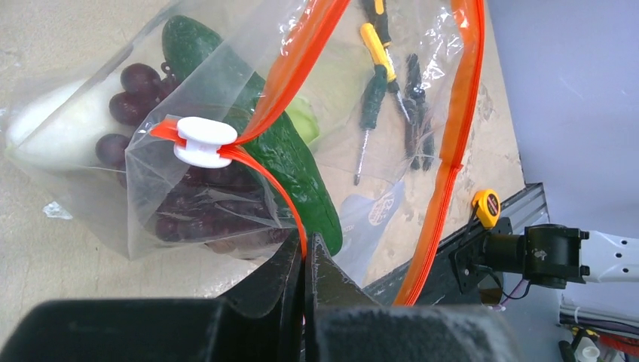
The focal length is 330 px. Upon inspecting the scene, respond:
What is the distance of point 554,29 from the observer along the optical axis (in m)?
0.648

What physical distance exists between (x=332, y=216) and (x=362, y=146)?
9.27 inches

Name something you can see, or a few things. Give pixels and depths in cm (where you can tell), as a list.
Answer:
- dark green cucumber (287, 154): 17.6 cm
- dark red grapes (138, 79)
- yellow tape measure (487, 207): 55.6 cm
- white slider (203, 141)

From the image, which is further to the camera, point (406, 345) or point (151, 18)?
point (151, 18)

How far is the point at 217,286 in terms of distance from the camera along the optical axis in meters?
0.298

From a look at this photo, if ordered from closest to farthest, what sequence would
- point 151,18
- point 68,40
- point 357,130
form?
point 68,40, point 151,18, point 357,130

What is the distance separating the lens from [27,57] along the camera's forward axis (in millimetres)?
232

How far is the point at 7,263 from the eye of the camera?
0.712 ft

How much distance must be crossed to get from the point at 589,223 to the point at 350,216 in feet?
1.993

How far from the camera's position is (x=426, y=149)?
495 millimetres

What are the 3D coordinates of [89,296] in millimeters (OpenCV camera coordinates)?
(-176, 85, 241)

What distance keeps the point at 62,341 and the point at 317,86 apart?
380 millimetres

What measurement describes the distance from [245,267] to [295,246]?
21.7 centimetres

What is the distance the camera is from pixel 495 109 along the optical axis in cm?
65.3

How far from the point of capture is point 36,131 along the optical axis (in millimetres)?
227

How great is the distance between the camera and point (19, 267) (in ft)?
0.723

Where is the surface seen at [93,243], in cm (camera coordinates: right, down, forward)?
(-17.6, 4.7, 24.6)

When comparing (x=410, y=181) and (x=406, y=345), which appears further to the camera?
(x=410, y=181)
